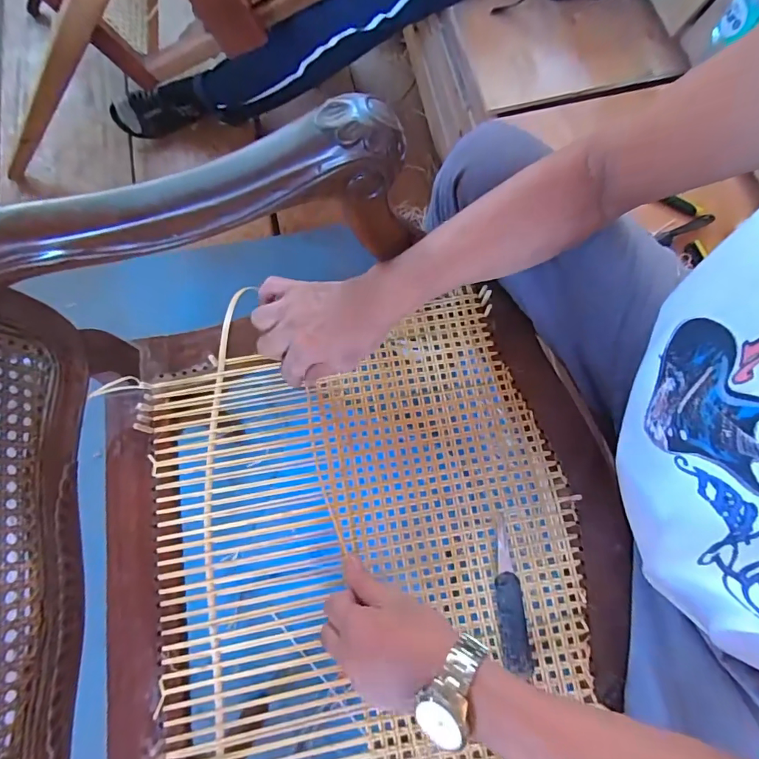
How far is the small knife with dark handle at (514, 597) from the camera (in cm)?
44.8
